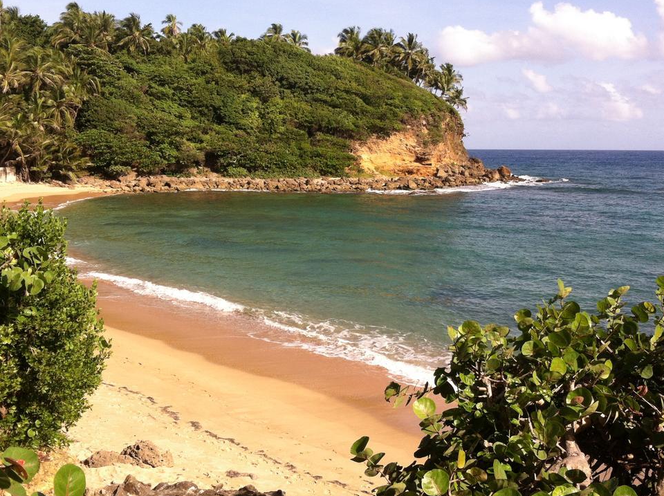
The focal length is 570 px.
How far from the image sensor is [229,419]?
35.8ft

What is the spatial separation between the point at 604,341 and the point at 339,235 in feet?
93.2

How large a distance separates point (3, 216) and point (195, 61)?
195 ft

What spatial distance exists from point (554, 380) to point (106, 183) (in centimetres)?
5137

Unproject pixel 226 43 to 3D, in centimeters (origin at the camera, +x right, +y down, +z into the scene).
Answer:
(-1198, -2323, 6468)

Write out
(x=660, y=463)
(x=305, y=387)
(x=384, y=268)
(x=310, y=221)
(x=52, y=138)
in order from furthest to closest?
1. (x=52, y=138)
2. (x=310, y=221)
3. (x=384, y=268)
4. (x=305, y=387)
5. (x=660, y=463)

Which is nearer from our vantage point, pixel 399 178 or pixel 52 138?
pixel 52 138

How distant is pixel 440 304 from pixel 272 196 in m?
31.4

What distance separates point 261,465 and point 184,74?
2244 inches

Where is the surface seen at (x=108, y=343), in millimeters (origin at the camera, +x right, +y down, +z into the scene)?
(-3018, 1289, 7875)

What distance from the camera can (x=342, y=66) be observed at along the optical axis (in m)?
64.8

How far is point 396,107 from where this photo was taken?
195 feet

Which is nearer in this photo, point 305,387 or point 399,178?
point 305,387

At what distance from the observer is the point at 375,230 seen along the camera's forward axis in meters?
33.9

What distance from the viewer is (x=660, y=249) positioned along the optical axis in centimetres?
3021

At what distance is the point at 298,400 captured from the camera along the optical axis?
39.4ft

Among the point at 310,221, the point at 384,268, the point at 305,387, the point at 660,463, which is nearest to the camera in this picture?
the point at 660,463

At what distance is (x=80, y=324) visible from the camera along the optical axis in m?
7.19

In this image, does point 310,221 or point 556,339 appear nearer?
point 556,339

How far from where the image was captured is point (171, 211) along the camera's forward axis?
3905 cm

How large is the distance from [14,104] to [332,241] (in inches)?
1195

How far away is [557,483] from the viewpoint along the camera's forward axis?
267cm

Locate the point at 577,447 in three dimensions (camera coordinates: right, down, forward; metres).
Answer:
(1.35, 1.10, 3.14)
